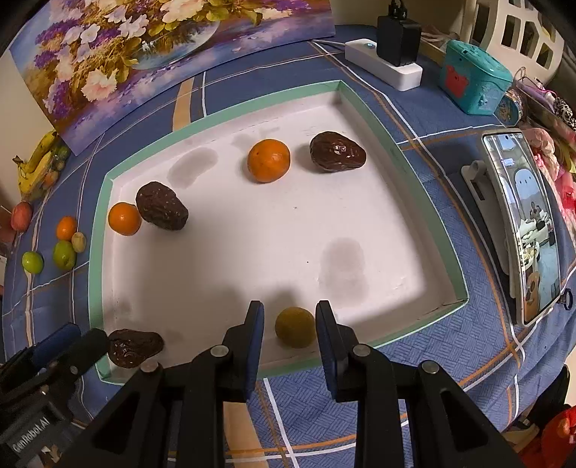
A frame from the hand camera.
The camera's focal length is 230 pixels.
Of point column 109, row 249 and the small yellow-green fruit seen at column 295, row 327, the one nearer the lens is the small yellow-green fruit seen at column 295, row 327.
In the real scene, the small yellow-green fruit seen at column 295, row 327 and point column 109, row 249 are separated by 8.3in, point to point.
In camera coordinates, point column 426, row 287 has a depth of 5.5in.
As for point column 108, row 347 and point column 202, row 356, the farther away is point column 108, row 347.
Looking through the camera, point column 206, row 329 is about 6.1in away.
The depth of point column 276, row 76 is 10.3in.
